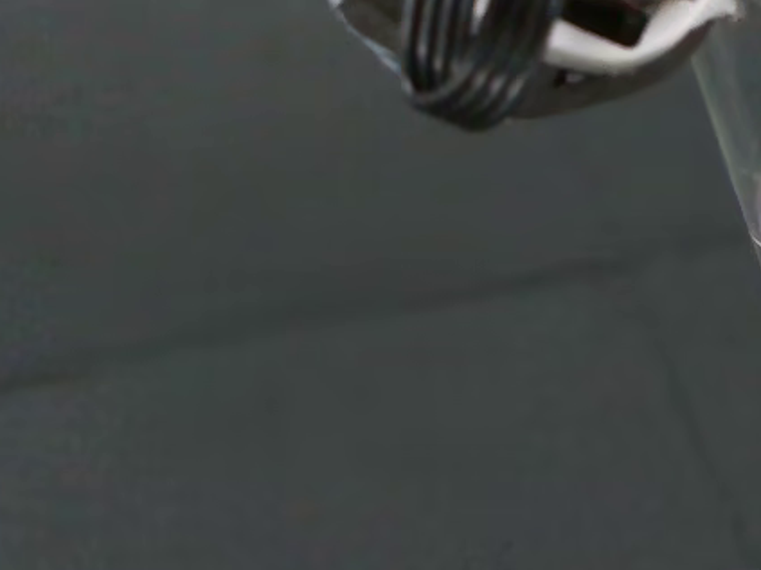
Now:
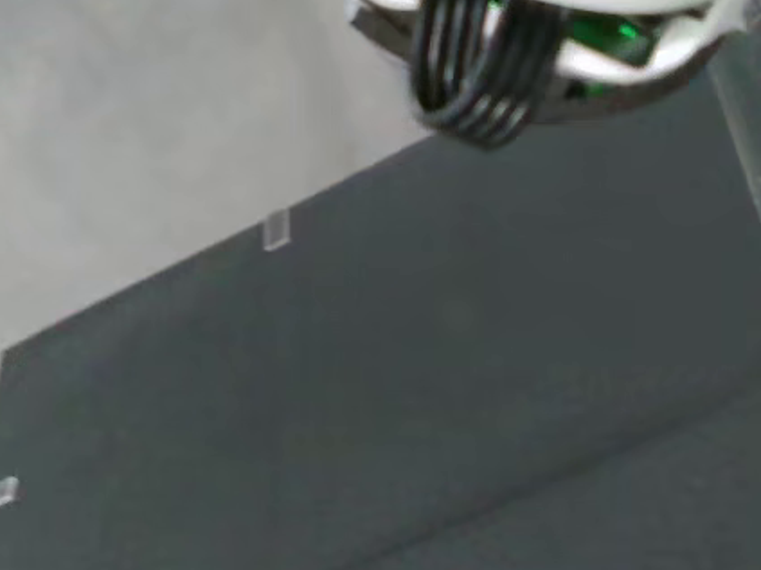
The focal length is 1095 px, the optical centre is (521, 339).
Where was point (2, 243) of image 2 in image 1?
out of view
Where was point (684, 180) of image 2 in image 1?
[203, 116]
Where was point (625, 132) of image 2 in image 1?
[163, 50]
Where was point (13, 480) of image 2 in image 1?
out of view
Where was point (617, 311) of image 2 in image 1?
[70, 236]
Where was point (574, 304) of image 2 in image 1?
[26, 217]
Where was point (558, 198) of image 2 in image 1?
[60, 100]
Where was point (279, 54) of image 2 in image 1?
out of view
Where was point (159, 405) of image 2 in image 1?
out of view
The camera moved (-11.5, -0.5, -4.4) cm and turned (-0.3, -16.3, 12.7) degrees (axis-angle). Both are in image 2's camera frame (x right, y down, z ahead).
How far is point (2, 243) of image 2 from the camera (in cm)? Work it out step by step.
Same point in image 1: out of view, so can't triangulate
Estimated depth ≈ 82.0 cm
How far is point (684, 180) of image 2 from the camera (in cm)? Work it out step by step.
Same point in image 1: (203, 116)
Lens distortion: small
With the camera's turn undone = (203, 116) rotated by (0.3, 16.3, -12.7) degrees = (481, 159)
Shift in x = 481 - 684 = -203 px
Pixels from centre = 481 - 521 = -40 px
Depth = (focal length · move right - pixels from centre · move ahead) / shift = (1095 · (-11.5) - (-40) · (-4.4)) / (-203) = (-12592.5 - 176) / (-203) = -12768.5 / (-203) = 62.9 cm
